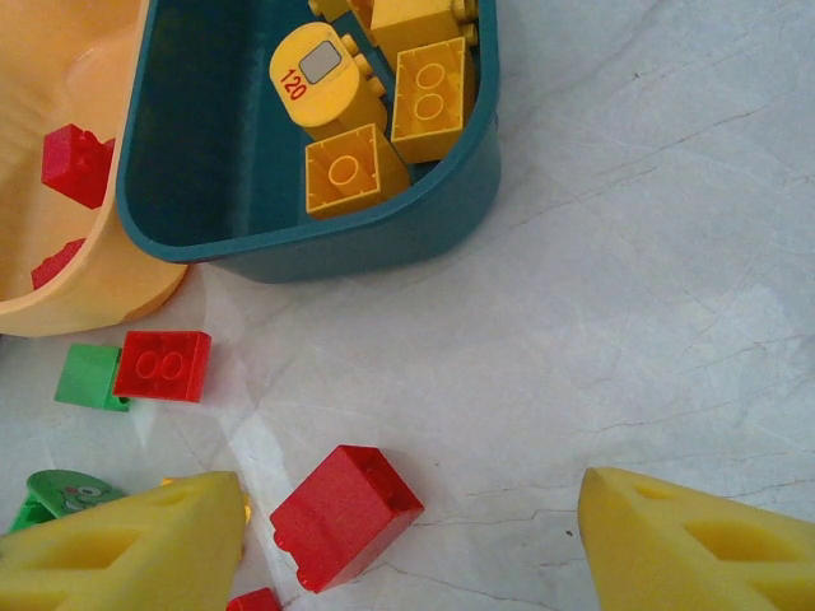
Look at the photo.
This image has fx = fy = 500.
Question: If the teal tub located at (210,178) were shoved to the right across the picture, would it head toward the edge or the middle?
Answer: the middle

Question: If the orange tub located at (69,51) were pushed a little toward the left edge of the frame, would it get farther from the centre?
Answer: yes

